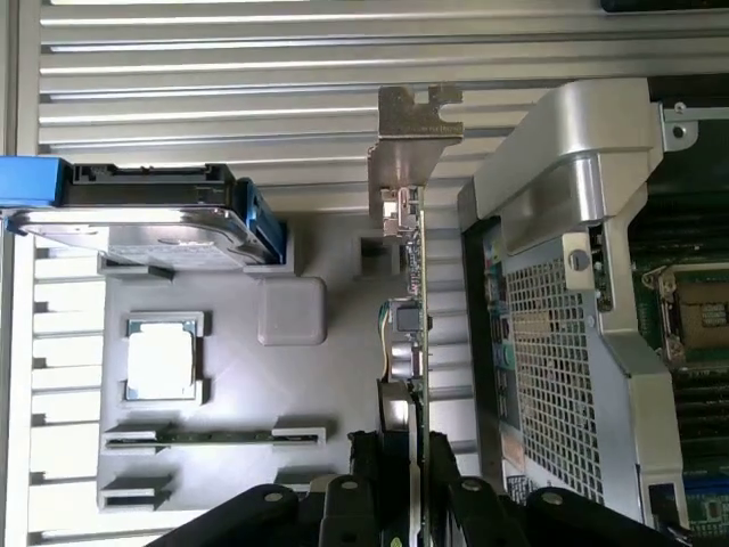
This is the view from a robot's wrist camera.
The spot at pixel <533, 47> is 0 millimetres above the table.
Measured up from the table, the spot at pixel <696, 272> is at 20 millimetres.
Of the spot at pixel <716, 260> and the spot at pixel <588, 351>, the spot at pixel <588, 351> is higher.
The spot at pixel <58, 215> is 155 millimetres above the table.
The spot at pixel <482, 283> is 20 millimetres above the table.
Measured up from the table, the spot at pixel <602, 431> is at 149 millimetres.
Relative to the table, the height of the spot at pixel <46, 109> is 0 millimetres.
